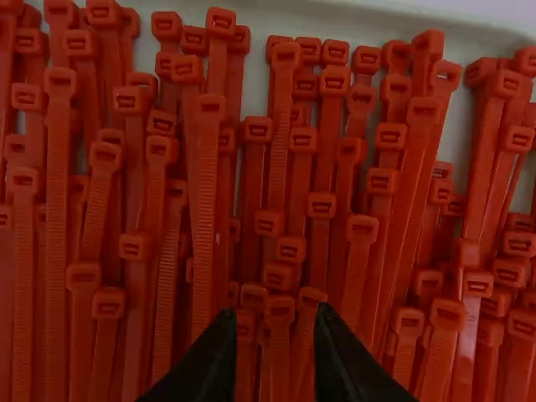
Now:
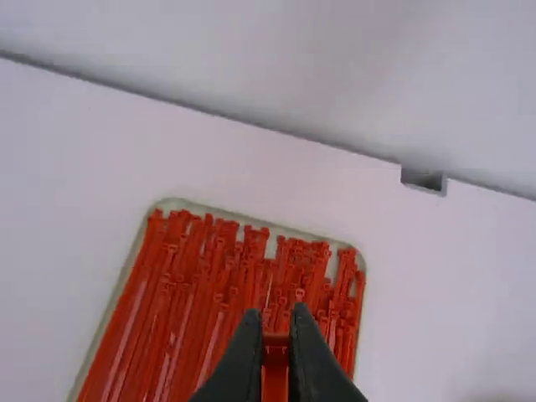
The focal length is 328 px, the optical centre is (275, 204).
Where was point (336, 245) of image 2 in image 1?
[470, 50]
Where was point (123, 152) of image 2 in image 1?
out of view
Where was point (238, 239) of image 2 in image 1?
[136, 67]
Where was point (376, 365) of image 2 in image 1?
out of view
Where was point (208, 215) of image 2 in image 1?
out of view
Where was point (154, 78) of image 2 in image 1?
out of view
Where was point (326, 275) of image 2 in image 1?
[440, 157]
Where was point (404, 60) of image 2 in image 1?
out of view
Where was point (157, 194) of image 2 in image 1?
out of view
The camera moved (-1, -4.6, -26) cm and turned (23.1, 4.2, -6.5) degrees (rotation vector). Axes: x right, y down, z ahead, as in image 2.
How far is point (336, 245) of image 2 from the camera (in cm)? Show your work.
Match in image 1: (470, 50)
Lens distortion: small
With the camera's turn undone = (470, 50) rotated by (-23.1, -4.2, 6.5) degrees = (432, 213)
Parallax in x = 432 - 336 = 96 px
Pixels from centre = 432 - 275 = 157 px
Depth = (focal length * move right - pixels from centre * move ahead) / parallax = (328 * (-1) - 157 * (-26)) / 96 = (-328 - (-4082)) / 96 = 3754 / 96 = 39.1 cm
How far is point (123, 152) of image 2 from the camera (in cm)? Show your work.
Match in image 1: out of view, so can't triangulate
Depth ~ 40.1 cm
